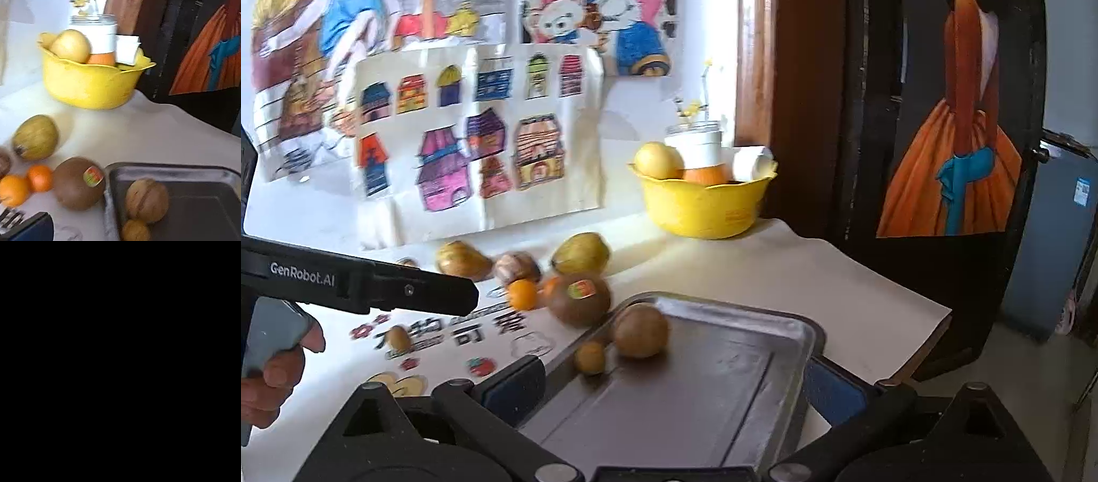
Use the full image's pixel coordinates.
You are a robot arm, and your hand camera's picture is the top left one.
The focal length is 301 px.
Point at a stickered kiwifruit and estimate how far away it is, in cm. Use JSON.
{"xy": [78, 182], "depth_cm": 28.9}
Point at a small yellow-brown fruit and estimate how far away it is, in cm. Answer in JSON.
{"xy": [135, 233], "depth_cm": 27.7}
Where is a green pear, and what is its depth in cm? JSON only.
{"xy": [36, 138], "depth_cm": 33.4}
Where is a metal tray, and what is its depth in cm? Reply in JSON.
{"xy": [231, 186], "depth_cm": 41.1}
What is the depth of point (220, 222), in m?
0.345
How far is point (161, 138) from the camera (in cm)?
50.5
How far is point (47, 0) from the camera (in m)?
0.491
